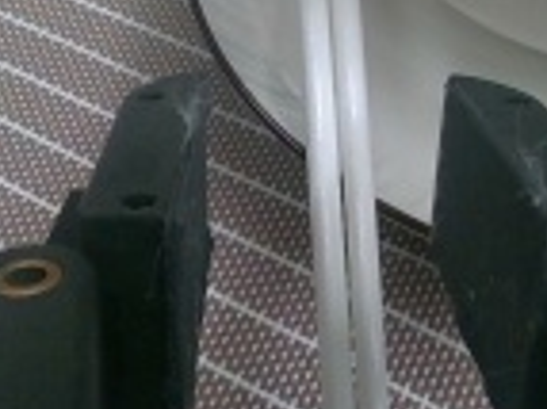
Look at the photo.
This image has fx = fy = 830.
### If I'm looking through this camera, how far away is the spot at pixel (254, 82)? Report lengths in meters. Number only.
0.154

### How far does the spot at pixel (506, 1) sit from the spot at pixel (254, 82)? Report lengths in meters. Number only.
0.047

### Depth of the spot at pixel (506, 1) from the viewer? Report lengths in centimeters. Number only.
14.1

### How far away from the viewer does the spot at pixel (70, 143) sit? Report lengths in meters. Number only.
0.183

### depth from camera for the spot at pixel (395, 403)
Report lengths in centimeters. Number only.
15.6

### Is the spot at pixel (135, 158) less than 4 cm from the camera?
no

